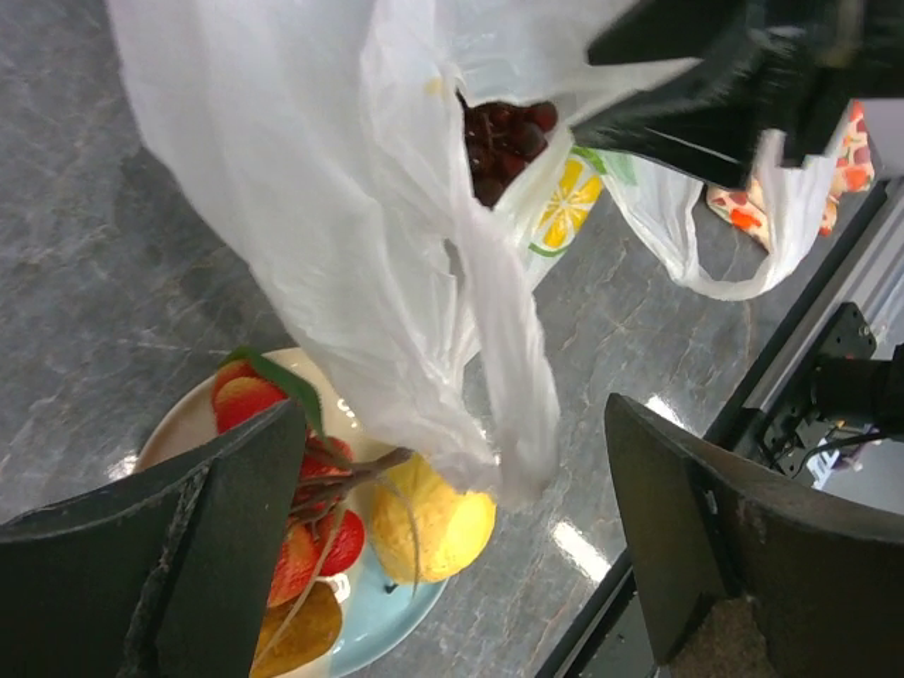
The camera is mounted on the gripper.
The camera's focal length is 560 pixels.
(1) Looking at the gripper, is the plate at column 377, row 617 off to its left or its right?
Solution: Left.
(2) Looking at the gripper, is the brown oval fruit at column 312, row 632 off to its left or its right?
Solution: Left.
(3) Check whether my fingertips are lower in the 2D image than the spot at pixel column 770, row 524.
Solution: No.
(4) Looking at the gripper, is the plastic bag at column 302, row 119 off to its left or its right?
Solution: Left.
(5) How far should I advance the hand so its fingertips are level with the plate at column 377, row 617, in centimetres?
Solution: Approx. 1.0 centimetres.
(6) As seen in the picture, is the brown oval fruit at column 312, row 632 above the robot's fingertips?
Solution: No.
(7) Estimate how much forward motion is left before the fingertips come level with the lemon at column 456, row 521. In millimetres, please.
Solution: Approx. 37 millimetres.
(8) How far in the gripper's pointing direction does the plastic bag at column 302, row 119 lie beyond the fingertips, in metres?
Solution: Approx. 0.126 metres.
